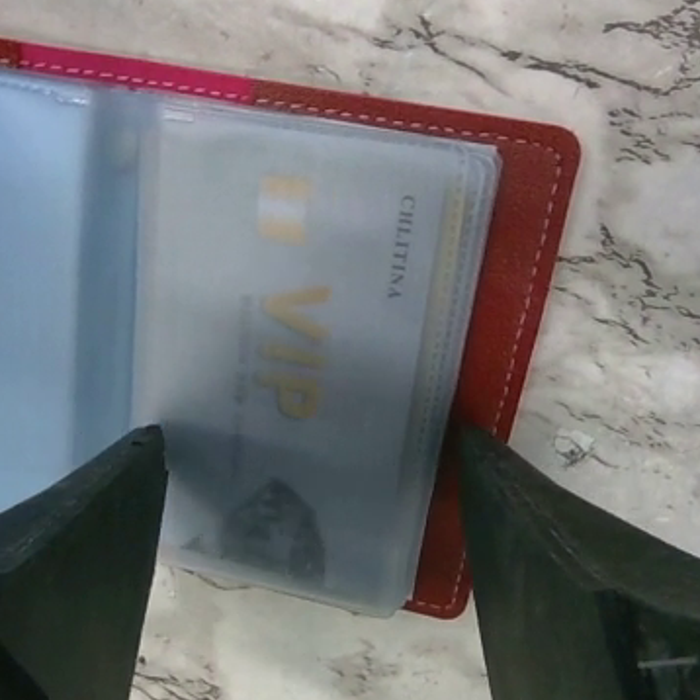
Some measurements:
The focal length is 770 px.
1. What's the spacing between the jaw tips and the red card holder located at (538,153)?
6.9 cm
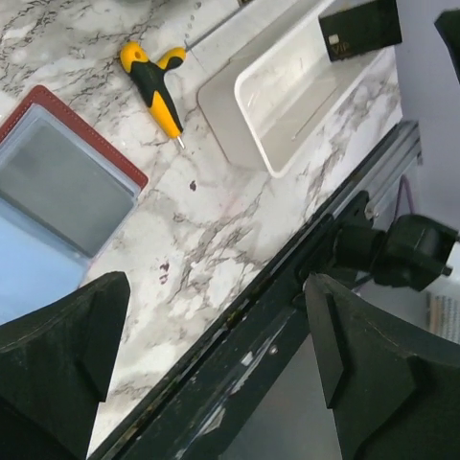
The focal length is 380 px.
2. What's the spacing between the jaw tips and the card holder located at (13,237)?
16.5 cm
